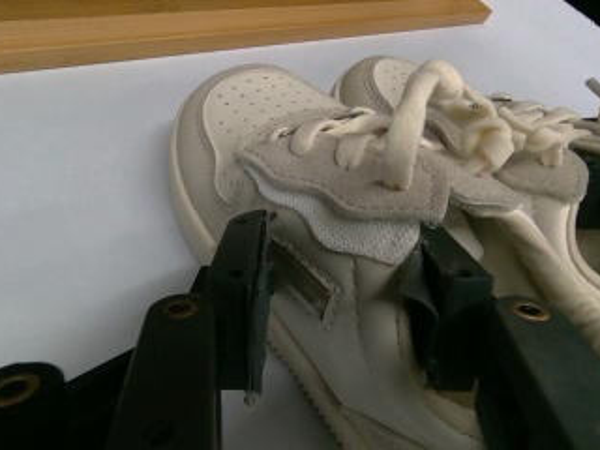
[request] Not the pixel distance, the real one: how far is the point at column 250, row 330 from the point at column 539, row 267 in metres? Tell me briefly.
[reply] Just about 0.068 m.
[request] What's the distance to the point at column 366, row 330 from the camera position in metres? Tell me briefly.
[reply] Maybe 0.088 m.
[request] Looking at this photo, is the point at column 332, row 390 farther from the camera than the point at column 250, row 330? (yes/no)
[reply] Yes
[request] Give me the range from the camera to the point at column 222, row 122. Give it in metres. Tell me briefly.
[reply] 0.124 m, roughly.
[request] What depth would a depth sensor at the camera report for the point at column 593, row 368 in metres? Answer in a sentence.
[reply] The point at column 593, row 368 sits about 0.054 m away.
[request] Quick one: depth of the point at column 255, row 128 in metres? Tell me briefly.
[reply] Maybe 0.121 m.
